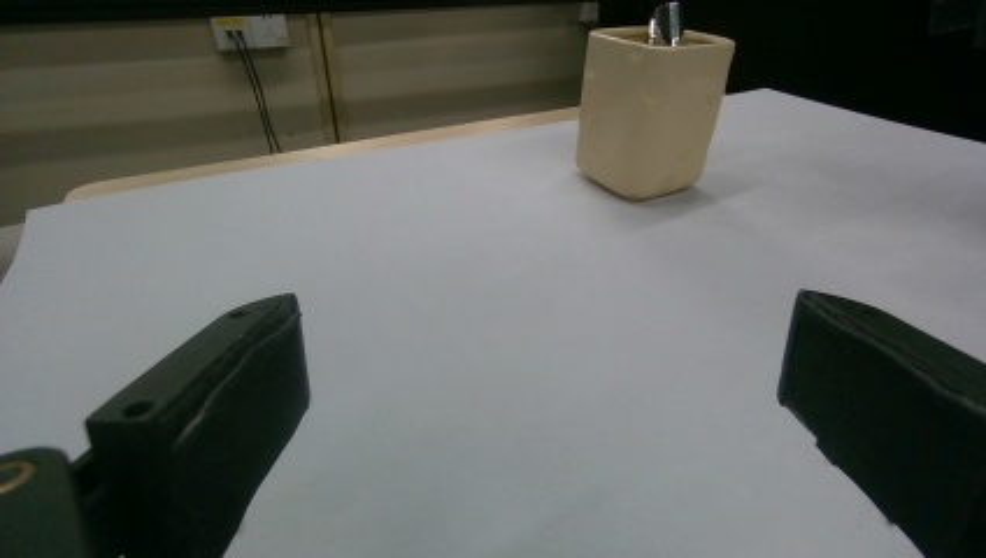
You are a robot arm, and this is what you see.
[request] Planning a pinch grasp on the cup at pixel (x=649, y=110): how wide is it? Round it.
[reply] 9 centimeters
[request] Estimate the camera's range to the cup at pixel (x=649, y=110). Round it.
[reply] 33 centimeters
